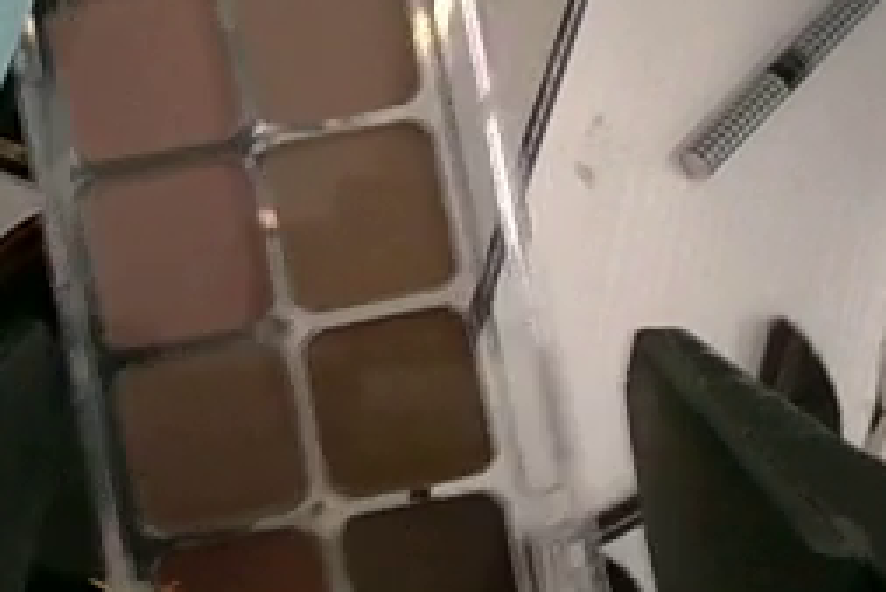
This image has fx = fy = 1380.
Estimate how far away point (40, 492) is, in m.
0.14
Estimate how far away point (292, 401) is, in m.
0.15
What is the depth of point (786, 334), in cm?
38.3
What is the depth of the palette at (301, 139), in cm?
15.0
